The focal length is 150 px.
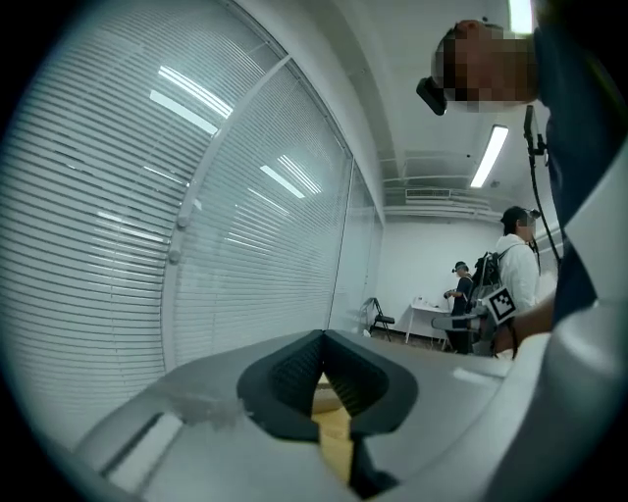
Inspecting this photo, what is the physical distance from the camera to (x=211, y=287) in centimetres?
45.0

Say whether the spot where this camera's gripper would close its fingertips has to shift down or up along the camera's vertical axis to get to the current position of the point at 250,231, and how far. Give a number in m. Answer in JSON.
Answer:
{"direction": "up", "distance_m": 0.146}

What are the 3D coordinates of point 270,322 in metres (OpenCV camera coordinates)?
(-0.249, 0.346, 0.692)

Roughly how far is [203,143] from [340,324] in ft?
5.580

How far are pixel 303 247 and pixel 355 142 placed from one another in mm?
1485

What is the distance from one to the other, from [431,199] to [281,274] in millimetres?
3343

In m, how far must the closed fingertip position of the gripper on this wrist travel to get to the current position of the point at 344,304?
1.535

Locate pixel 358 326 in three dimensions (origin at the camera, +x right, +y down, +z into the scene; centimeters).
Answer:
(62.3, 114.9, 218.4)

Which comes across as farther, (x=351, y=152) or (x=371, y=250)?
(x=371, y=250)

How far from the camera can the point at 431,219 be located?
9.970 feet

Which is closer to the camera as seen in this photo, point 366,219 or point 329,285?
point 329,285

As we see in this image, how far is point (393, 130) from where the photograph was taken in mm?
1849

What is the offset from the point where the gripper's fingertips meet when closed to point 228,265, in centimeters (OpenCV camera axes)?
(-35.1, -1.1, 39.5)

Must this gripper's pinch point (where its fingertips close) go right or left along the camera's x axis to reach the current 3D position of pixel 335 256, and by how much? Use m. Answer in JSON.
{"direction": "right", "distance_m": 0.126}

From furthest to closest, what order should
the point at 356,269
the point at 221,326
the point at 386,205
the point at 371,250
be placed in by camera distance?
1. the point at 386,205
2. the point at 371,250
3. the point at 356,269
4. the point at 221,326

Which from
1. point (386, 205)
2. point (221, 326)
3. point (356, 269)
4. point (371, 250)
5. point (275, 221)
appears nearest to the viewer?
point (221, 326)

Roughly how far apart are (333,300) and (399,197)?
127.85 inches

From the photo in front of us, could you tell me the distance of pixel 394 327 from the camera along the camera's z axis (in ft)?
9.650

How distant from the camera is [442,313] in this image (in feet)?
8.238

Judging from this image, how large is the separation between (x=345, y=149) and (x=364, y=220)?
938 mm

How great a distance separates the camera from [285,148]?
68.5cm

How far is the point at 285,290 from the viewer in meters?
0.775

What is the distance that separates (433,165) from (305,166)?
2.995m

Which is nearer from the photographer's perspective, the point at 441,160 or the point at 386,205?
the point at 441,160

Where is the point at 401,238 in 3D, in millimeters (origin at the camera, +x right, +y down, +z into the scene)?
(1965, -366, 3265)

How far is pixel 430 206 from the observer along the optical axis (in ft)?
8.631

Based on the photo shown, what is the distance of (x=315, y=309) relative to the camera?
1049 millimetres
